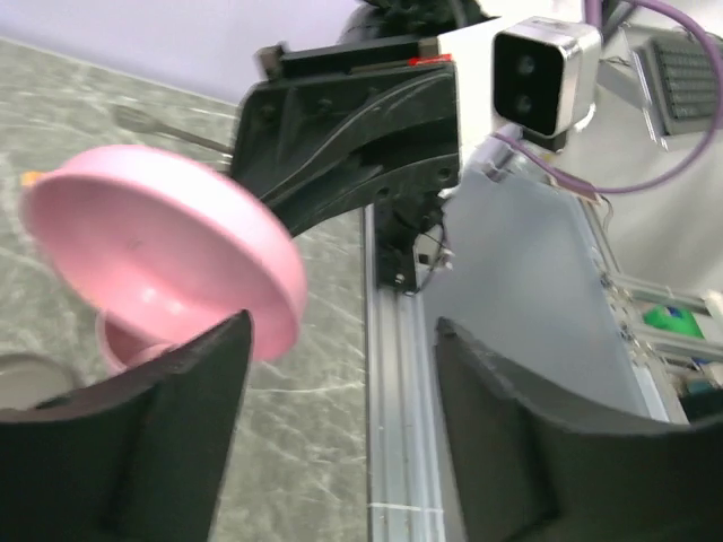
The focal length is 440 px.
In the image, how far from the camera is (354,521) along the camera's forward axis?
1.578 feet

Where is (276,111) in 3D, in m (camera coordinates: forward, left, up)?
(0.210, 0.040, 0.078)

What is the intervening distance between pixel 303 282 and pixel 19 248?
0.52 m

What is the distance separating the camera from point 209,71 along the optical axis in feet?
2.62

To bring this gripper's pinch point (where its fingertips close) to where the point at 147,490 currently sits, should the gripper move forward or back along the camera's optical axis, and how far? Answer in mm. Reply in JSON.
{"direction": "back", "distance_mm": 70}

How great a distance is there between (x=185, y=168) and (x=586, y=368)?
30.16 inches

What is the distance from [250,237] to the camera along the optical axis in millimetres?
142

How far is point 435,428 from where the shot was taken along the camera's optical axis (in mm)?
575

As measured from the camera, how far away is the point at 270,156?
0.652 ft

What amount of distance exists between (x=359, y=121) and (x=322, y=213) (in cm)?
4.4

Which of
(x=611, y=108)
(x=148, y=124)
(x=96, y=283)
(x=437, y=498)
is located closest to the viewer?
(x=96, y=283)

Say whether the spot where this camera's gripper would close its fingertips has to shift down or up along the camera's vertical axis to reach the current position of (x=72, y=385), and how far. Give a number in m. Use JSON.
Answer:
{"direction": "down", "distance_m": 0.098}

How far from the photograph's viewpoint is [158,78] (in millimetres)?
805

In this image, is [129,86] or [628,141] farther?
[628,141]

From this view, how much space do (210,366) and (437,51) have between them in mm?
167

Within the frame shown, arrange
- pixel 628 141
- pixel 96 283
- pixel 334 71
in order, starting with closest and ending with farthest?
pixel 96 283 → pixel 334 71 → pixel 628 141

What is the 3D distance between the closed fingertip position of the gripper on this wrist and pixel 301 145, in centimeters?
9.3

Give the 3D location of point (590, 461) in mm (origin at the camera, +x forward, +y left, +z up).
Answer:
(49, -26, -21)

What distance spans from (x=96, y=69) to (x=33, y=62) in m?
0.09

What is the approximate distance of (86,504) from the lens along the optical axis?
2.51 inches

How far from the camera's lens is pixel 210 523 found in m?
0.11

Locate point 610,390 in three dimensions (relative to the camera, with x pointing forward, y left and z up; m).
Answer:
(0.729, -0.417, -0.193)

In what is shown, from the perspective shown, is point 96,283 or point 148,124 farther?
point 148,124

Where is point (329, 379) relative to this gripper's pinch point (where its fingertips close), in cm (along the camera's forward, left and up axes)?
(41.5, 3.3, -11.8)

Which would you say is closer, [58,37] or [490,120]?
[490,120]

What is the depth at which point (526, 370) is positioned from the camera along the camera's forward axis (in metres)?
0.10

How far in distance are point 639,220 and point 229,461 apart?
1179 millimetres
